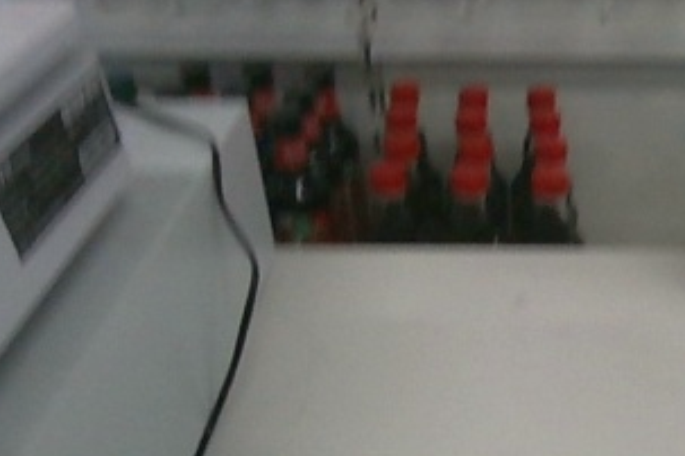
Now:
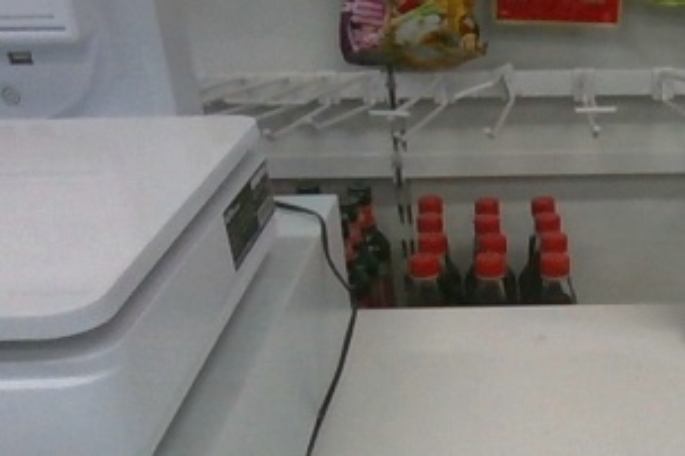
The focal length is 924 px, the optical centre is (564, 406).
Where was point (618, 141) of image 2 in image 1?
[636, 17]
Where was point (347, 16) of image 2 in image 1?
out of view
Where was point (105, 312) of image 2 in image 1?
out of view
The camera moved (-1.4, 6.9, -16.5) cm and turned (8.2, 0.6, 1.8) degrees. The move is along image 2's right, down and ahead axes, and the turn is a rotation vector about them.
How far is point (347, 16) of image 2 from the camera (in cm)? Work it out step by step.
Match in image 1: out of view, so can't triangulate
Estimated depth ≈ 101.9 cm
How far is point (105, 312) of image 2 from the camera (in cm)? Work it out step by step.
Match in image 1: out of view, so can't triangulate
Estimated depth ≈ 32.1 cm
